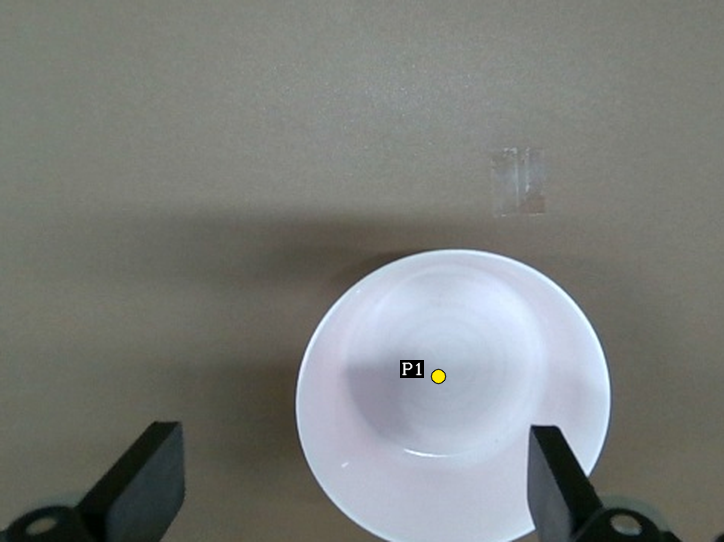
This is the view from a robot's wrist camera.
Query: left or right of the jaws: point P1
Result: right
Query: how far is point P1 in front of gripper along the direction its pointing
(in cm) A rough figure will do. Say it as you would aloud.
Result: ten centimetres
